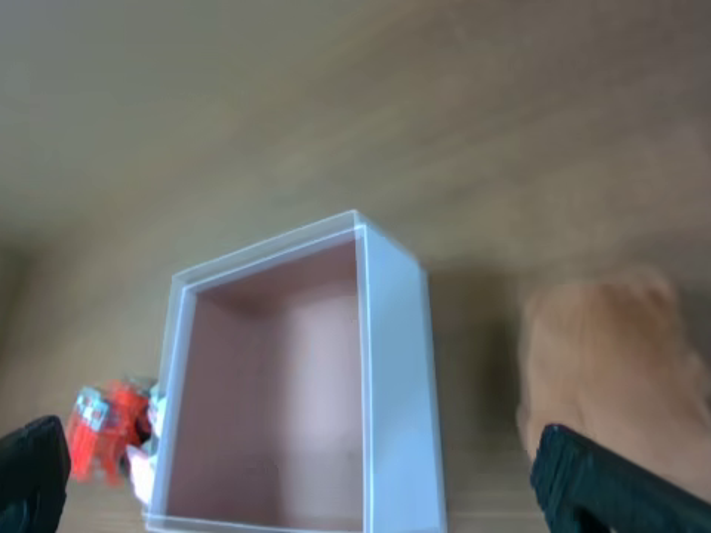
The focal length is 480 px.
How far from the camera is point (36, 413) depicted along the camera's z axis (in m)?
0.658

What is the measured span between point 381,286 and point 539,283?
109 millimetres

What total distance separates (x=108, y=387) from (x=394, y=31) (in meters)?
0.530

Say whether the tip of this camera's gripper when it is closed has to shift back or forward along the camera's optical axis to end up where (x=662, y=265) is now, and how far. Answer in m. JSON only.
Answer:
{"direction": "forward", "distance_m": 0.198}

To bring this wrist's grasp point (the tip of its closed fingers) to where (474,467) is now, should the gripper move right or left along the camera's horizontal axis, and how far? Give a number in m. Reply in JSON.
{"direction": "right", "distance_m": 0.083}

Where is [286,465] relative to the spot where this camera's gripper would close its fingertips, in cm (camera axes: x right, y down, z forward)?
(-4.7, 12.6, 28.8)

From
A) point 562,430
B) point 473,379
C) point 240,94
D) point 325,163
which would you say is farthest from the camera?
point 240,94

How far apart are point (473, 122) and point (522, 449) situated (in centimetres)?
25.1

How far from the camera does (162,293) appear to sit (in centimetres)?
57.5

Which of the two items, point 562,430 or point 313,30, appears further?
point 313,30

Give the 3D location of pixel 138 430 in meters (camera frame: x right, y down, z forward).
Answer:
(-0.223, 0.168, 0.473)

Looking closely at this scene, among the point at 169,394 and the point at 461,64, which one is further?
the point at 461,64

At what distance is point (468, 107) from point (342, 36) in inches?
8.54

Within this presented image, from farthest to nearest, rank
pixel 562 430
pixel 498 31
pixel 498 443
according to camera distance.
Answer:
pixel 498 31 > pixel 498 443 > pixel 562 430

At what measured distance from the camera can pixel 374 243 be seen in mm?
307

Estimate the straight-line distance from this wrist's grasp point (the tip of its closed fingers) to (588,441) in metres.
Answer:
0.050

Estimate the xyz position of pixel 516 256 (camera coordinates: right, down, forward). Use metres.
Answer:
(0.109, -0.007, 0.342)

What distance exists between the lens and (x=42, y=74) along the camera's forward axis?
1.883 ft

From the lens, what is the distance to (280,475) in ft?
1.254

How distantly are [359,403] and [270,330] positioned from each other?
0.121 metres

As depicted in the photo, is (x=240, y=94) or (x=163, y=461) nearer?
(x=163, y=461)

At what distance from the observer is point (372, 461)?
0.243 meters

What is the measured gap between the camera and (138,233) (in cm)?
66.5

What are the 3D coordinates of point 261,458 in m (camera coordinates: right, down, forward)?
(-0.080, 0.162, 0.401)

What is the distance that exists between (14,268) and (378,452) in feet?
3.232

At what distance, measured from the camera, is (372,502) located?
0.234m

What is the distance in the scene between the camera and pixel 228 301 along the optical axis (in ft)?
1.388
